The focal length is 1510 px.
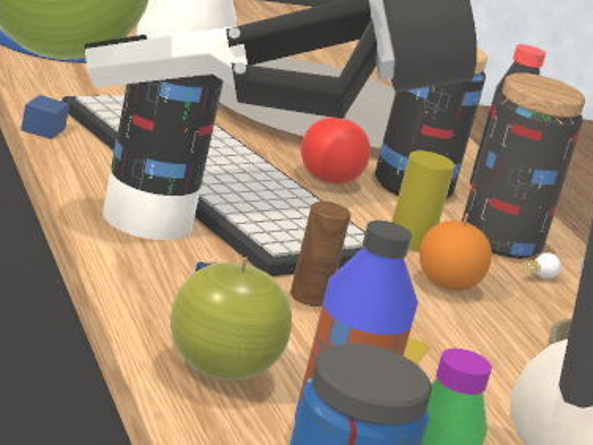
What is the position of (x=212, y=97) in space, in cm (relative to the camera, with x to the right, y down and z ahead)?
(-6.8, -10.0, 120.8)

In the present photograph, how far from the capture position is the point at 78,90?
1.53 metres

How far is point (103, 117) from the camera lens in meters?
1.42

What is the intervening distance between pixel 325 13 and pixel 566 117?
0.78 metres

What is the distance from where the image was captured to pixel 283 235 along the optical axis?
126.2 centimetres

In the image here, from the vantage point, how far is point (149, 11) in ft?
3.87

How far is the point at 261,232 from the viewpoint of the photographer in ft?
4.13

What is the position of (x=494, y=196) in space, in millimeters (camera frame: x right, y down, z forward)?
(177, -23, 1352)

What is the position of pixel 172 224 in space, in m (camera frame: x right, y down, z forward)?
(-0.101, 0.002, 1.241)

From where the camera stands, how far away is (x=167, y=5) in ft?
3.84

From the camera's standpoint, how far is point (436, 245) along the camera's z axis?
1253 millimetres

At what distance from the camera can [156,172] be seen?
1.22 m

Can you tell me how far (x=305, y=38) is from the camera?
59.0 centimetres
